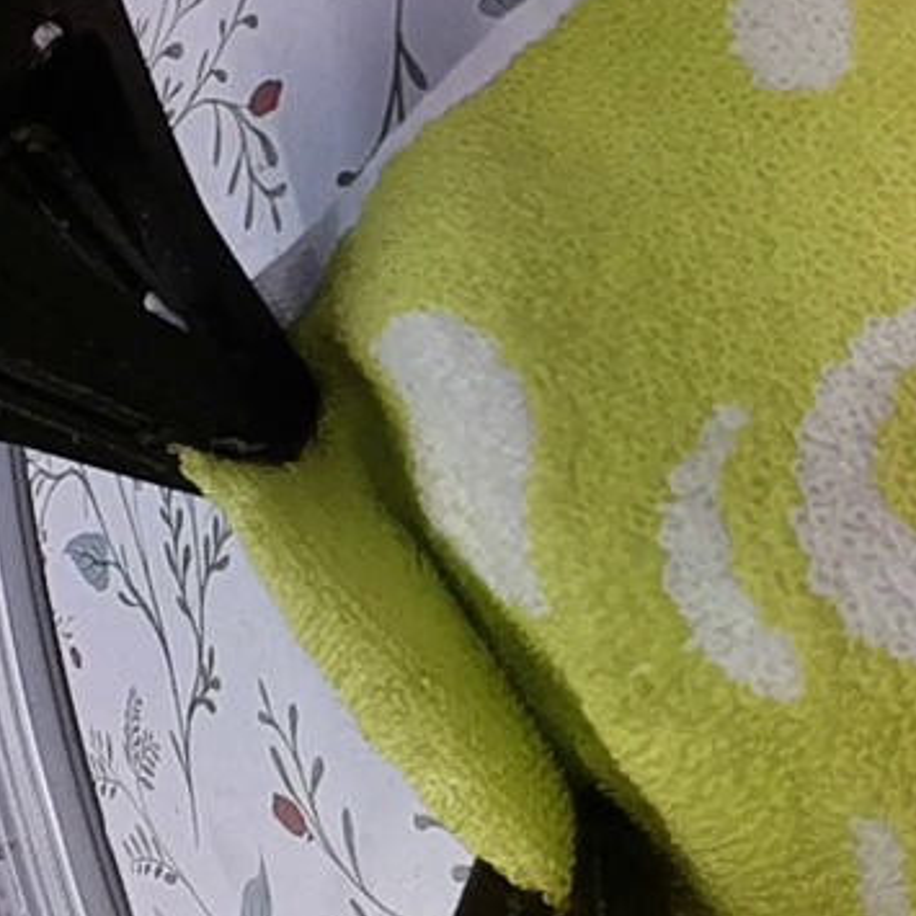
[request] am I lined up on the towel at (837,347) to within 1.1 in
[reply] No
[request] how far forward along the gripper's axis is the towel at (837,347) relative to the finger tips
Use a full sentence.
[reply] The approach-axis offset between the TCP and the towel at (837,347) is 0.5 cm.
